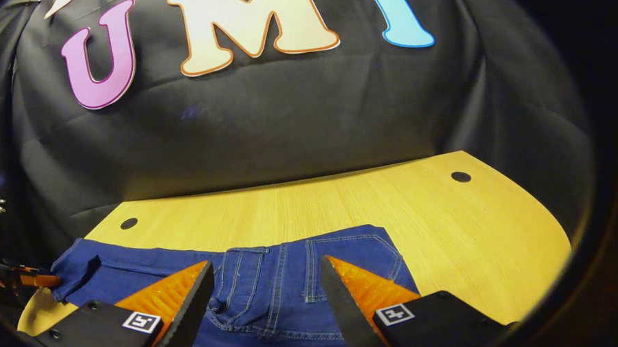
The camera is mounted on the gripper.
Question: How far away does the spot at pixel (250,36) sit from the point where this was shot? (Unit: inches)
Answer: approximately 14.3in

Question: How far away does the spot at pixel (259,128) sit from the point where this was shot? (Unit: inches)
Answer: approximately 17.9in

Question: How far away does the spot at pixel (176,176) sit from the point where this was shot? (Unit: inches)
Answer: approximately 18.9in

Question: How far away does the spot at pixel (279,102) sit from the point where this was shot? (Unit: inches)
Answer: approximately 17.2in

